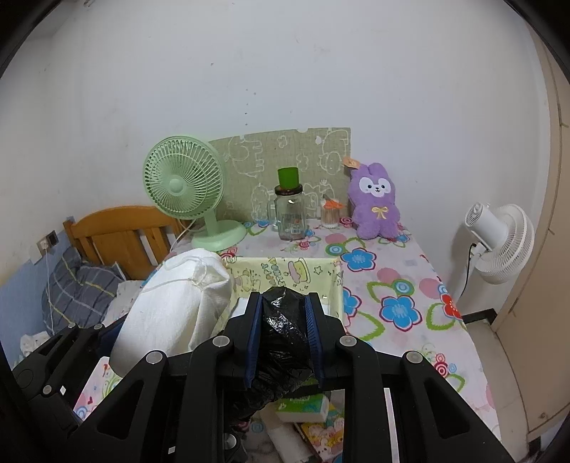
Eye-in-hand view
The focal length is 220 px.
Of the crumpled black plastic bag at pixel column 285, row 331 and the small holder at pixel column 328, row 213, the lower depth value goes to the crumpled black plastic bag.
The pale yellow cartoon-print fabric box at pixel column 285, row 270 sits 353 mm from the camera.
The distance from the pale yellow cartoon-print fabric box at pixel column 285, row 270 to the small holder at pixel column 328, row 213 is 309 mm.
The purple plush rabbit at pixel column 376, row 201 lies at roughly 530 mm from the camera.
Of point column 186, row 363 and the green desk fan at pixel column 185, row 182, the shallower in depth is point column 186, row 363.
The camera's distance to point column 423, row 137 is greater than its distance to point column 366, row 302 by 150 mm.
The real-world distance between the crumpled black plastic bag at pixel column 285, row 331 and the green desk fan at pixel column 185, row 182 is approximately 443 mm.
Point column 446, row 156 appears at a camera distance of 534 mm.
